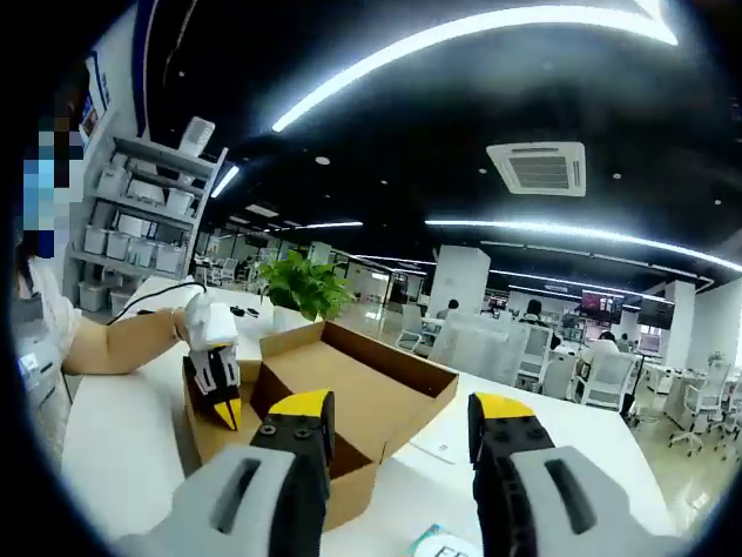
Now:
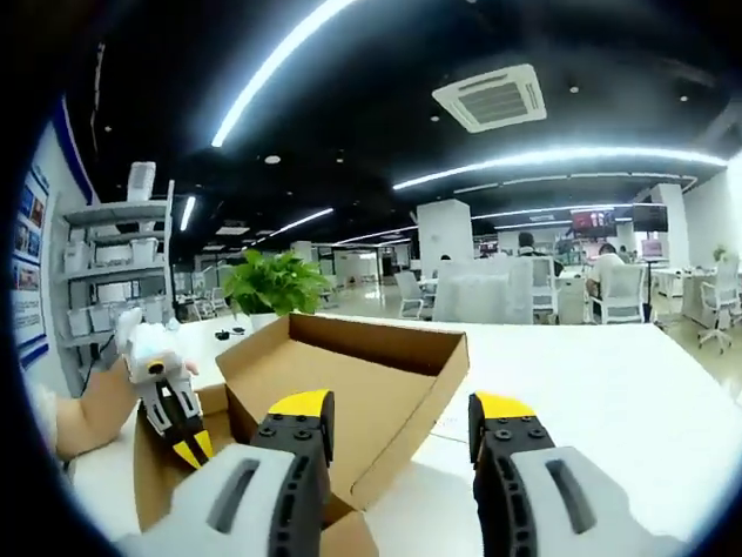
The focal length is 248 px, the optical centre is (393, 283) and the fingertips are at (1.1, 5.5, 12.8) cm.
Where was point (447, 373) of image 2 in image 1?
[441, 398]
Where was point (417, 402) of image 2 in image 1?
[414, 413]
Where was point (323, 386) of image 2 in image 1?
[336, 383]
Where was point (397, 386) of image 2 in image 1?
[401, 397]
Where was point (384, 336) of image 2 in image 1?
[394, 358]
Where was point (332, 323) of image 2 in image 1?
[357, 338]
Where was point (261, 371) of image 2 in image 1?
[292, 359]
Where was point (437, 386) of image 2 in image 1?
[432, 405]
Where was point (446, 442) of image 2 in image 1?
[421, 451]
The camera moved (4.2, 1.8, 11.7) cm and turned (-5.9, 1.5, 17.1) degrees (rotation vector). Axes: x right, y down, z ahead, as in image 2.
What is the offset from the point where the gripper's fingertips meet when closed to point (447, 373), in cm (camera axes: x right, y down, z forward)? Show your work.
Match in image 1: (441, 398)
Lens distortion: too large to triangulate
Depth by eye ≈ 16.8 cm
Right of the camera ≈ 3.9 cm
Down from the camera ≈ 6.5 cm
Offset = (right, down, depth) - fingertips = (3.9, 6.5, 16.8) - (1.1, 5.5, 12.8) = (2.8, 1.0, 4.0) cm
Between the fingers? no
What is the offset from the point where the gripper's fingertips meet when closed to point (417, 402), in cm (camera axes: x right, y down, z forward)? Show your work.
Match in image 1: (414, 413)
Lens distortion: too large to triangulate
Depth by eye ≈ 18.8 cm
Right of the camera ≈ 2.0 cm
Down from the camera ≈ 9.9 cm
Offset = (right, down, depth) - fingertips = (2.0, 9.9, 18.8) - (1.1, 5.5, 12.8) = (0.9, 4.4, 6.0) cm
Between the fingers? no
